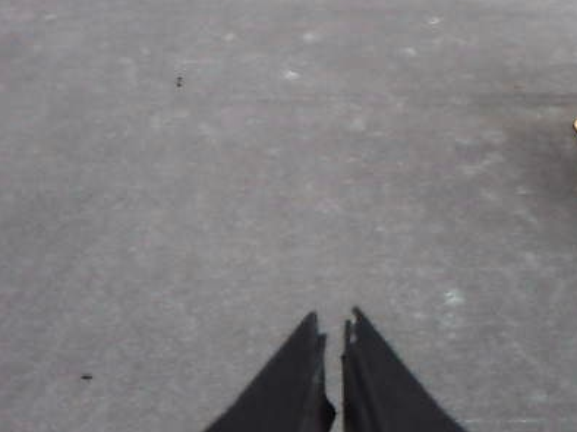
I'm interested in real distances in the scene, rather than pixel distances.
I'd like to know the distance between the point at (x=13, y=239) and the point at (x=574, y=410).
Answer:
254 millimeters.
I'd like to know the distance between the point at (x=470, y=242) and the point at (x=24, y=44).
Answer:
366 millimeters.
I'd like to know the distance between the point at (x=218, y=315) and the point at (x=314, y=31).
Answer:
321 millimeters.
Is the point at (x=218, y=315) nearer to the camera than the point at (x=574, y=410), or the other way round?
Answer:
The point at (x=574, y=410).
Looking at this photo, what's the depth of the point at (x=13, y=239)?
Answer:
324 millimeters.
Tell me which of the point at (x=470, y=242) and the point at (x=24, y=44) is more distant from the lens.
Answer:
The point at (x=24, y=44).
